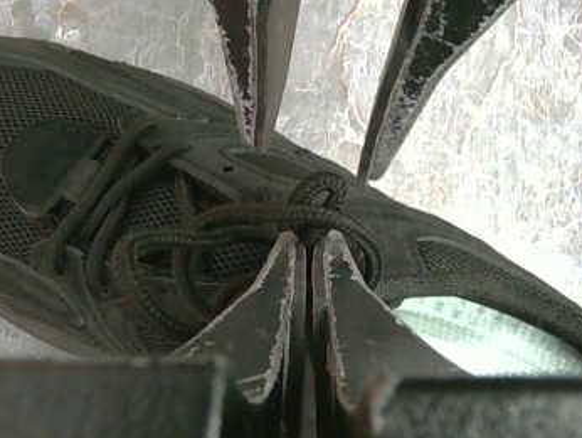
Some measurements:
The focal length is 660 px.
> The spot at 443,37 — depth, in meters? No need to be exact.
Approximately 0.10 m.
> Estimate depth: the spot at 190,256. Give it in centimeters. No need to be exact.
Approximately 17 cm.
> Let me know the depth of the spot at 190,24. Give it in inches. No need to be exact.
Approximately 11 in.
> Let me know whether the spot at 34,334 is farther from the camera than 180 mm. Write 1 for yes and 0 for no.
1
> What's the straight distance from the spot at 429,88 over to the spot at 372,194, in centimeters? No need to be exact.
Approximately 8 cm.
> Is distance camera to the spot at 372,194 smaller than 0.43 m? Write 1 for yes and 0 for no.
1
